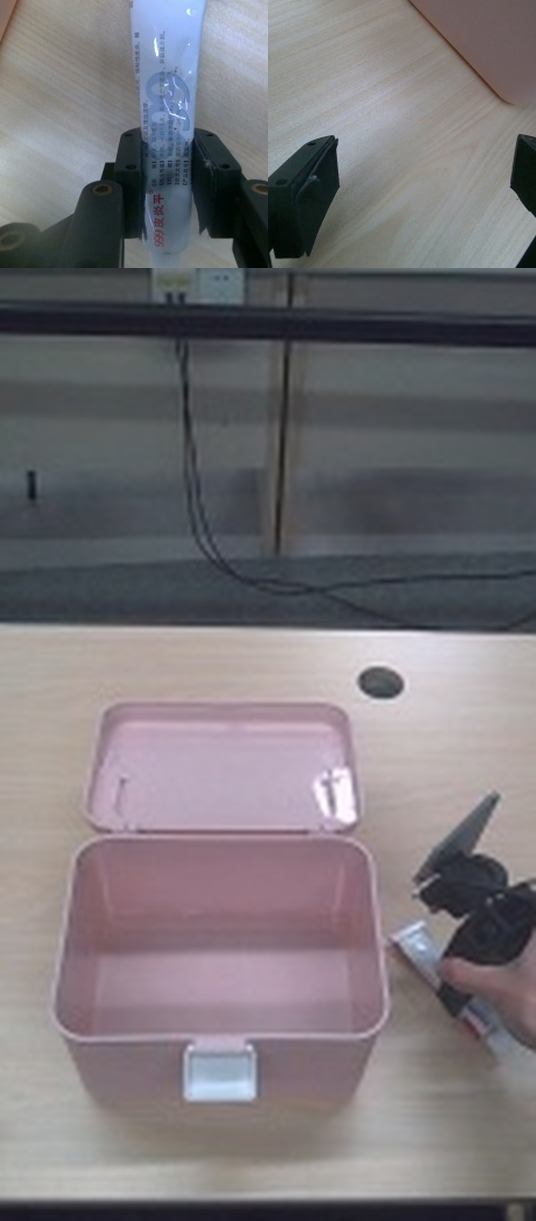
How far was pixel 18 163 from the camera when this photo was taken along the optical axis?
13.5 cm

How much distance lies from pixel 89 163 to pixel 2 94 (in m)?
0.054

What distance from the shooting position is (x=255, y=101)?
0.369ft

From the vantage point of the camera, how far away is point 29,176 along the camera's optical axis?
5.37 inches

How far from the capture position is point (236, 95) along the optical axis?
113 mm

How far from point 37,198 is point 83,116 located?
0.177 ft

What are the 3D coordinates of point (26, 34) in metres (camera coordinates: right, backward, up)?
(-0.049, -0.117, 0.045)

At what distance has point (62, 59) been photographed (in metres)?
0.118

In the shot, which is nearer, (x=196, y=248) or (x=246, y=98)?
(x=246, y=98)

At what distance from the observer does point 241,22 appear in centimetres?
10.4

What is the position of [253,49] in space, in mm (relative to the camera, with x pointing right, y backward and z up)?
(51, -106, 36)

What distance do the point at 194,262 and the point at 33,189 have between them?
0.317 ft

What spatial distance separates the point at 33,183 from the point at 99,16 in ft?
0.298

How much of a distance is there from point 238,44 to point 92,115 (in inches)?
2.87

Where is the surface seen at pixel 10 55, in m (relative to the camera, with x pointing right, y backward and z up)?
(-0.057, -0.120, 0.037)

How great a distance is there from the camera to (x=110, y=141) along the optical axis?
126mm

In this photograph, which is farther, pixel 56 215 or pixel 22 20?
pixel 56 215

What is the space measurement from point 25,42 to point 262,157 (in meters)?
0.124

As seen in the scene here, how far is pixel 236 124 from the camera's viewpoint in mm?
116

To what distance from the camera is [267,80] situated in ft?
0.358
